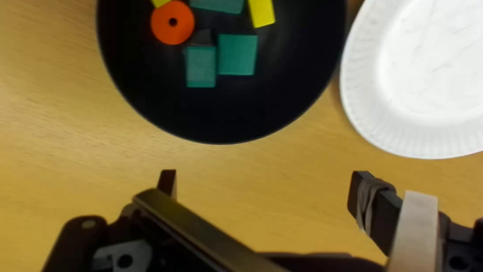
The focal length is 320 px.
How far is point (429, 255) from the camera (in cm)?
8.7
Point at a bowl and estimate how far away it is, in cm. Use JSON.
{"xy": [228, 116], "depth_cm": 29.2}
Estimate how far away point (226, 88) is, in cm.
30.7
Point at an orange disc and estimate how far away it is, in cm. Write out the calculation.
Position in the image: (184, 30)
Edge pixels: (153, 33), (193, 13)
Apparent size = sqrt((193 - 153)^2 + (33 - 13)^2) = 45 px
True size: about 3.7 cm
Distance = focal length * true size / apparent size = 320 * 3.7 / 45 = 26.3 cm
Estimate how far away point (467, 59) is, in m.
0.295
